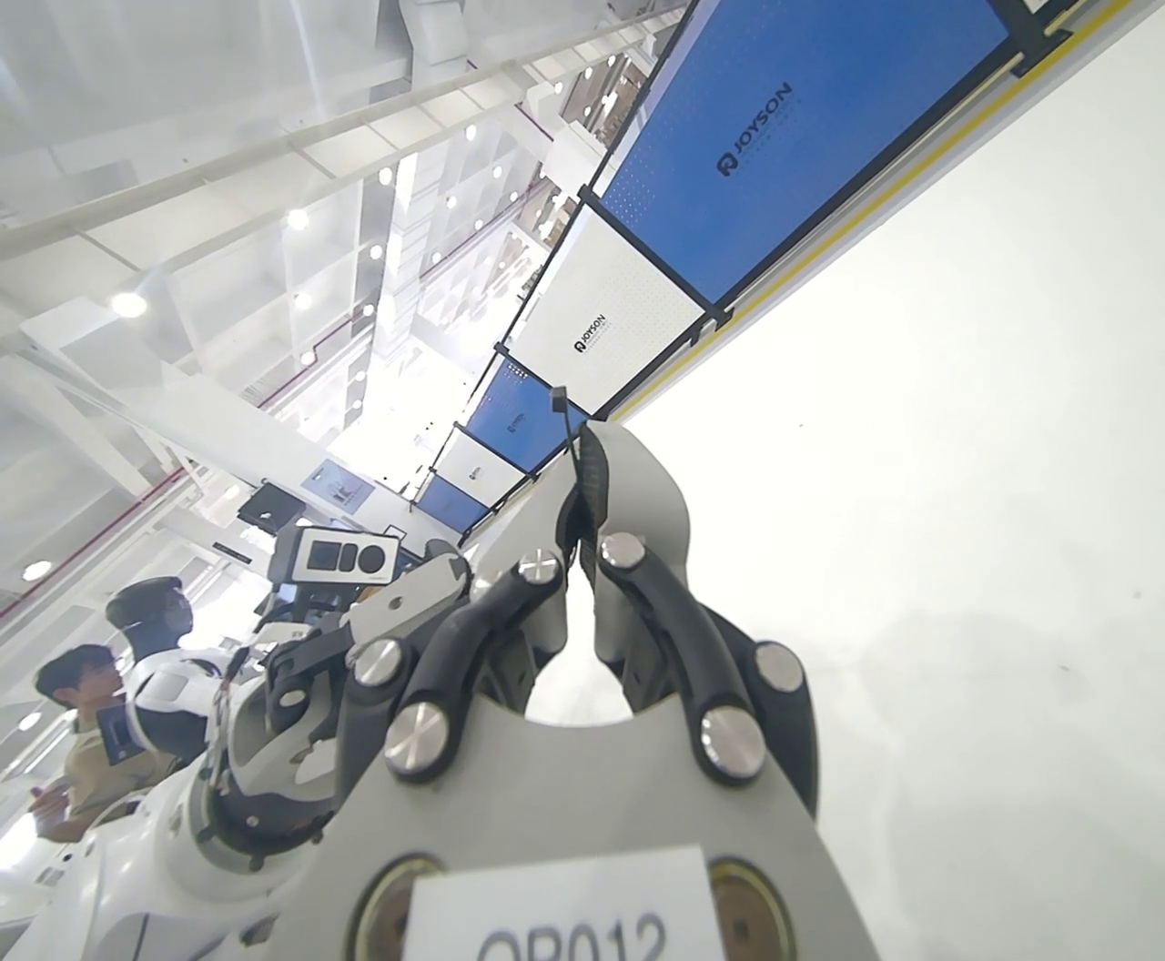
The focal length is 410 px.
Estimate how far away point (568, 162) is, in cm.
481.9
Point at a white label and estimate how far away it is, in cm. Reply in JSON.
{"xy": [644, 905], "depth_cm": 4.5}
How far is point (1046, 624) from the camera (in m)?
0.13
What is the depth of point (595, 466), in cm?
11.3
